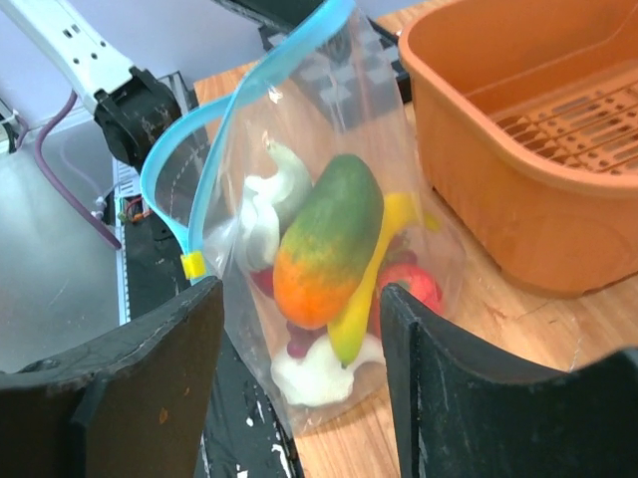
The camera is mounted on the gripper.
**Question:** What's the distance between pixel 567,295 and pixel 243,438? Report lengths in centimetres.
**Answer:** Best guess: 30.1 cm.

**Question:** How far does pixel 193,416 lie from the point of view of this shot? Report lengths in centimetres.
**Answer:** Roughly 11.2 cm from the viewpoint.

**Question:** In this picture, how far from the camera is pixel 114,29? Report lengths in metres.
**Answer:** Close to 0.690 m.

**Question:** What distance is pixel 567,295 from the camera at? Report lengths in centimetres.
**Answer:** I'd say 36.8 cm.

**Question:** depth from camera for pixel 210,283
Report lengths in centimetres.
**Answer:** It's 14.0 cm away.

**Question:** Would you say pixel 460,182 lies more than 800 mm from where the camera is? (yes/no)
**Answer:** no

